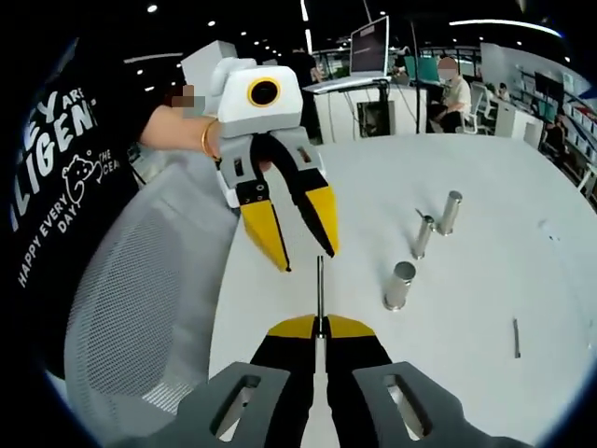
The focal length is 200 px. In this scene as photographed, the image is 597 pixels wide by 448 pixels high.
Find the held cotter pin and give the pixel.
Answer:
(320, 280)

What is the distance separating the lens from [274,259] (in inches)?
4.51

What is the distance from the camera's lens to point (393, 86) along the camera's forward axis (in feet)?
5.263

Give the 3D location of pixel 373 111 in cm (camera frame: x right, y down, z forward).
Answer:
(76.5, -141.5, 201.0)

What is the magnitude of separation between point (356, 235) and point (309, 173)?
0.489 ft

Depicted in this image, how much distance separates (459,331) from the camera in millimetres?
143

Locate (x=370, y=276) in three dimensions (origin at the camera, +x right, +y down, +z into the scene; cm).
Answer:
(7.1, 5.6, 22.1)

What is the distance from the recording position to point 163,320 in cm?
20.4

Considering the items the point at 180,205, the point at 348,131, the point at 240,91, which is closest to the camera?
the point at 240,91

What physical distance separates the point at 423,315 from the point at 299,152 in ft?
0.670

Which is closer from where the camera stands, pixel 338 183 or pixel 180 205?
pixel 180 205

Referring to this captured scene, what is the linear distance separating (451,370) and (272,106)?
29.6cm

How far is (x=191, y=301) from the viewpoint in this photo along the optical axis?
268 mm

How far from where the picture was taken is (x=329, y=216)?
0.131 m

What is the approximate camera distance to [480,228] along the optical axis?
224 mm

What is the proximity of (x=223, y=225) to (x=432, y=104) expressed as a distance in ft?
8.283

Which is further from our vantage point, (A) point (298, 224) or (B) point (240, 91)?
(A) point (298, 224)

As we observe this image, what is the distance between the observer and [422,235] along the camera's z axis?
196mm
